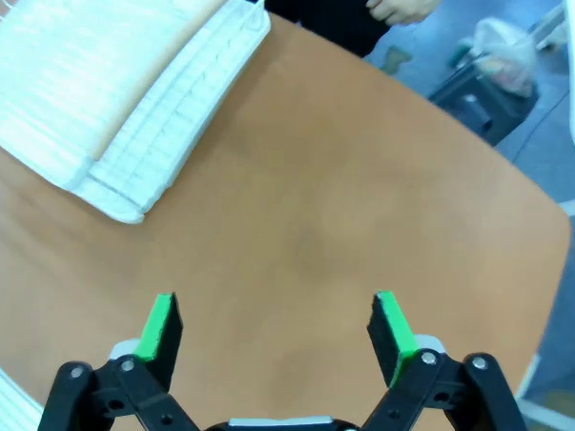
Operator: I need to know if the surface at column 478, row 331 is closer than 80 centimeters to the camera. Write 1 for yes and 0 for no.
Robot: 1
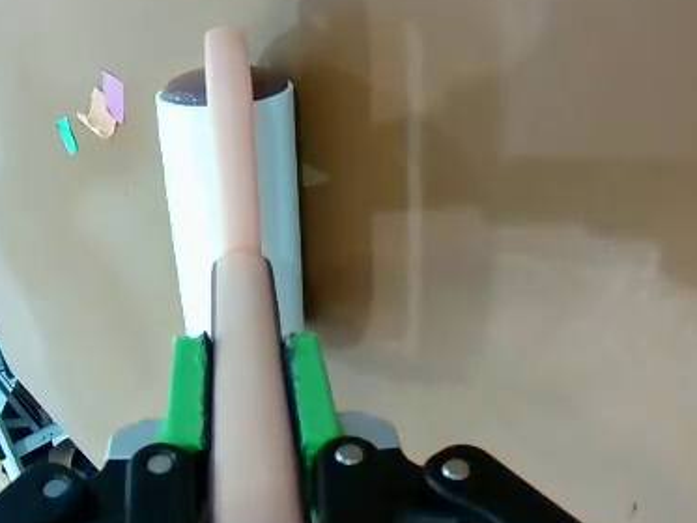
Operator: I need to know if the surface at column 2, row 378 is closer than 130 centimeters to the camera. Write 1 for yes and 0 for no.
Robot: 0
